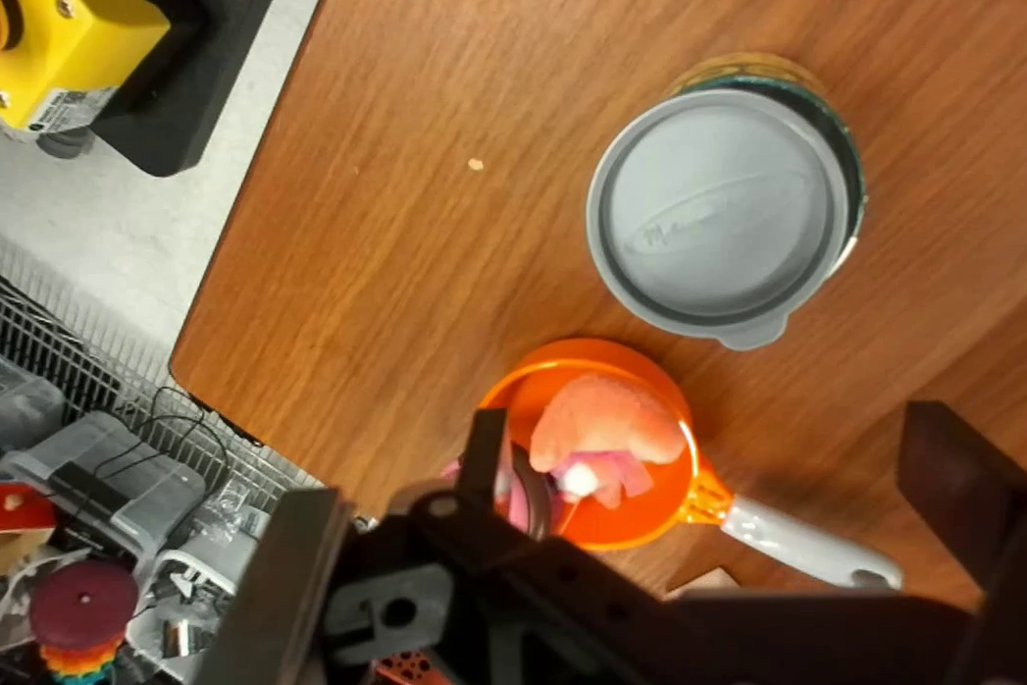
> Not the length, the width: how wide is the grey lid in millimetres?
65
> Depth of the grey lid from the viewer in millimetres?
189
